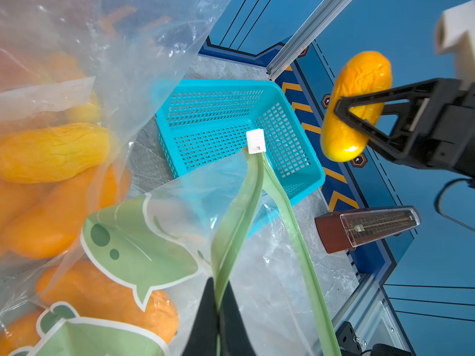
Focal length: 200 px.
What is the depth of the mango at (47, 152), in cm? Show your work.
Actual size ≈ 5.2 cm
Endpoints: (44, 129), (52, 182)
Size in the image = √((52 − 44)² + (182 − 129)²) = 54 px
Depth = focal length × actual size ÷ size in the image = 200 × 5.2 ÷ 54 = 19.3 cm
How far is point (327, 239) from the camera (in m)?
0.537
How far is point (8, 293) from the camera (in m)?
0.223
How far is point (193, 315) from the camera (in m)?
0.286
